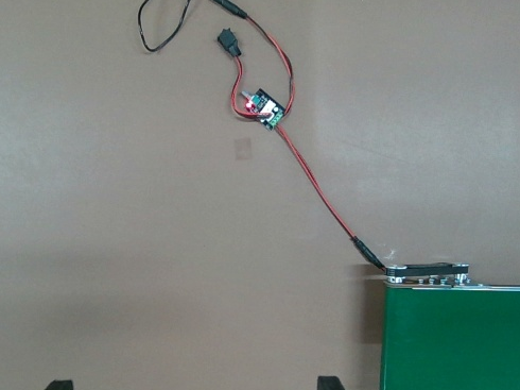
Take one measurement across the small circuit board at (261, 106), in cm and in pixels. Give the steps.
Actual span ~ 5.4 cm
Edges: (248, 95), (278, 120)
Span in the image = sqrt((278 - 248)**2 + (120 - 95)**2) = 39 px
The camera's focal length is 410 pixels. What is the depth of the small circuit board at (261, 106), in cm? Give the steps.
Depth = focal length * actual span / span in the image = 410 * 5.4 / 39 = 56.8 cm
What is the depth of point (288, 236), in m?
0.59
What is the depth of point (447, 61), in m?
0.56
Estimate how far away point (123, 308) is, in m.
0.60
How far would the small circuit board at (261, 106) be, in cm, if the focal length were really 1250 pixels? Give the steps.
Depth = focal length * actual span / span in the image = 1250 * 5.4 / 39 = 173.1 cm
